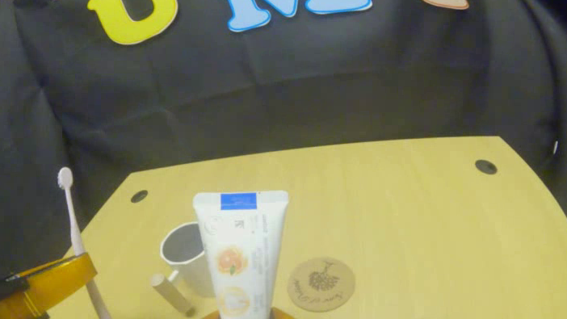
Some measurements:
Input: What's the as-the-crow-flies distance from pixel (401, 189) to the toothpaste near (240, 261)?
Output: 424 mm
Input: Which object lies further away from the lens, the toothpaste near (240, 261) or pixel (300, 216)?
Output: Pixel (300, 216)
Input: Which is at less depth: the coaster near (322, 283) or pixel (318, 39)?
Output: The coaster near (322, 283)
